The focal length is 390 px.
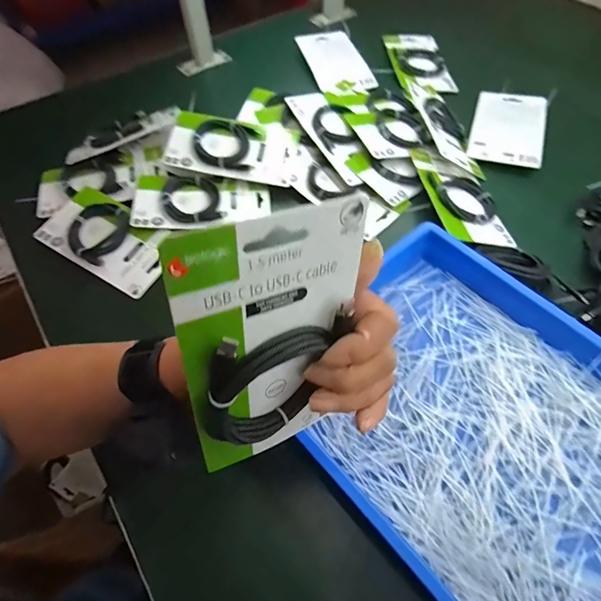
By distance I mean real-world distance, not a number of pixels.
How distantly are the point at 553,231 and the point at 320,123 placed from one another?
36.2 cm

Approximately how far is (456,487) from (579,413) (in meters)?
0.144

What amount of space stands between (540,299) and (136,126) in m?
0.593

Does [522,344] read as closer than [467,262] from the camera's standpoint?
Yes

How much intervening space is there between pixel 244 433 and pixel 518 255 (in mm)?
411

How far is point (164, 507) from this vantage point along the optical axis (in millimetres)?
351

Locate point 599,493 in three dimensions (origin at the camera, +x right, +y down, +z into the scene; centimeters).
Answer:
(25.8, 16.6, 33.7)

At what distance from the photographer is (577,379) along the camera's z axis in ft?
1.269

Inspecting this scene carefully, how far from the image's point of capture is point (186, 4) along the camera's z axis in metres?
0.675

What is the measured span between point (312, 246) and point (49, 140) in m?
0.699

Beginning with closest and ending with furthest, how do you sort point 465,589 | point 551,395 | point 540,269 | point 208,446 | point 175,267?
point 175,267 → point 208,446 → point 465,589 → point 551,395 → point 540,269

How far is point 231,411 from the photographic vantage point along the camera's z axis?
22.2 cm

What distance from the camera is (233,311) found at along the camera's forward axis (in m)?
0.184

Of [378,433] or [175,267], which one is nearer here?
[175,267]

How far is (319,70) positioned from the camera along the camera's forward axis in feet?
2.346

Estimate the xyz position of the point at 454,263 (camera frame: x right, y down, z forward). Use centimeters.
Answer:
(18.4, -4.5, 47.0)

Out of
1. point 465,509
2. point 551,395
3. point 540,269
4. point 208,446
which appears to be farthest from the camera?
point 540,269

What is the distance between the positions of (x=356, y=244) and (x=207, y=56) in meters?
0.750

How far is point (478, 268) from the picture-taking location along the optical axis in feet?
1.505

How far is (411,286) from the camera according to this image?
46.7cm

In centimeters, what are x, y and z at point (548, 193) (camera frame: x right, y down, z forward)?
(35.1, -15.1, 55.3)

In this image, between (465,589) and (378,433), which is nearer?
(465,589)

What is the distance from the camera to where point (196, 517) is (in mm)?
365
